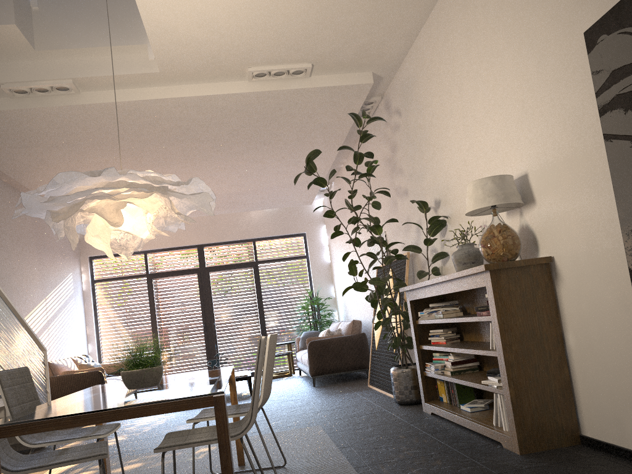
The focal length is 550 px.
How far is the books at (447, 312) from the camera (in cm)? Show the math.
Endpoints: (436, 312), (461, 311)
Physical span ≈ 21.5 cm
Span in the image = √((461 - 436)² + (312 - 311)²) = 25 px
Depth = focal length · physical span / span in the image = 550 · 21.5 / 25 = 473.0 cm
